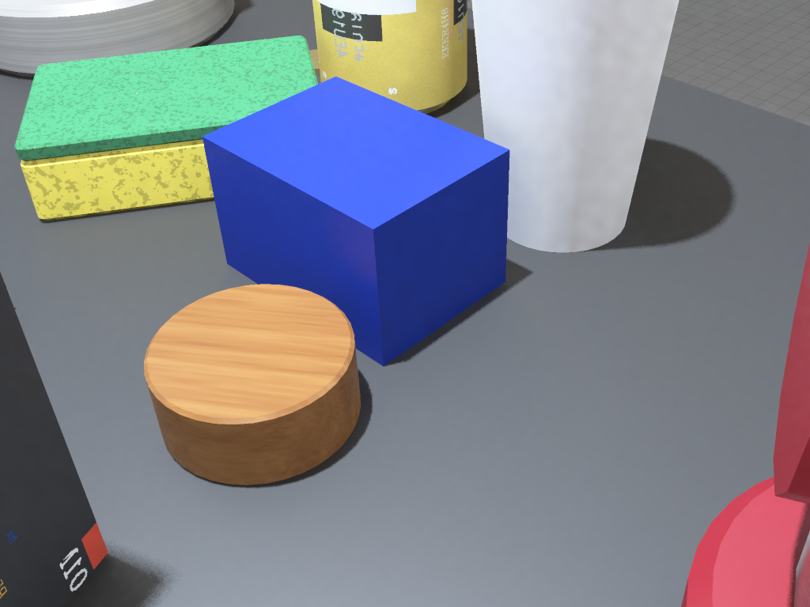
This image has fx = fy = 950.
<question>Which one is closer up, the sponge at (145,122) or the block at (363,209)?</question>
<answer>The block</answer>
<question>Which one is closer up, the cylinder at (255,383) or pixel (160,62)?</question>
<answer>The cylinder at (255,383)</answer>
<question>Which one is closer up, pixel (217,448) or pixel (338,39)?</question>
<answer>Pixel (217,448)</answer>
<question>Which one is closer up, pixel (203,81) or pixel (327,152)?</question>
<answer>Pixel (327,152)</answer>
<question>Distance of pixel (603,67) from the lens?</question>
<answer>26.9 cm</answer>
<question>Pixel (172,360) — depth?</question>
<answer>24.6 cm</answer>
